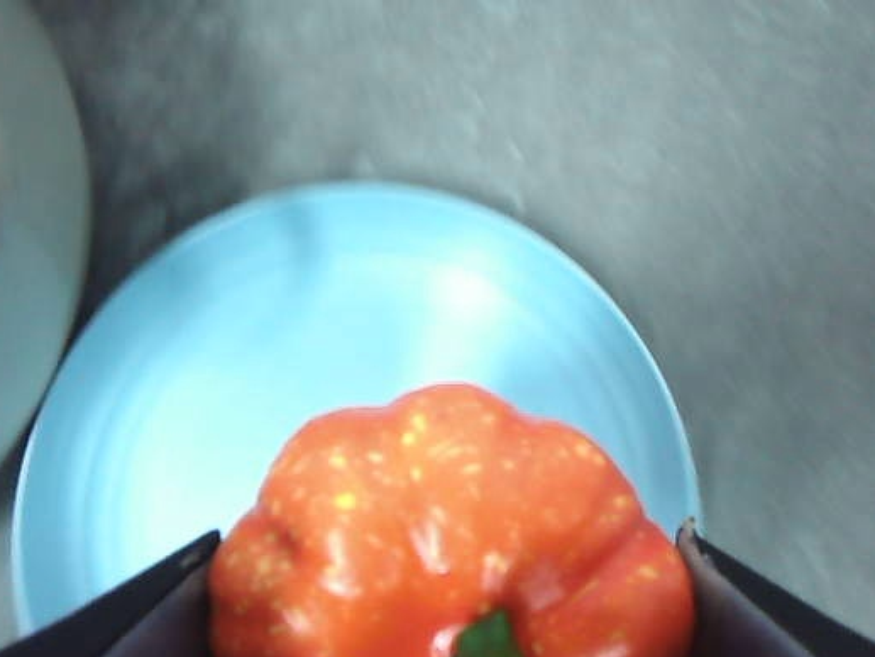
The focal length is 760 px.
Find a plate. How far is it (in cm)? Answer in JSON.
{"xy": [313, 300], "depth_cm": 25.9}
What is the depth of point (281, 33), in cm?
28.0
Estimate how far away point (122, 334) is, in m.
0.243
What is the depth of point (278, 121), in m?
0.275
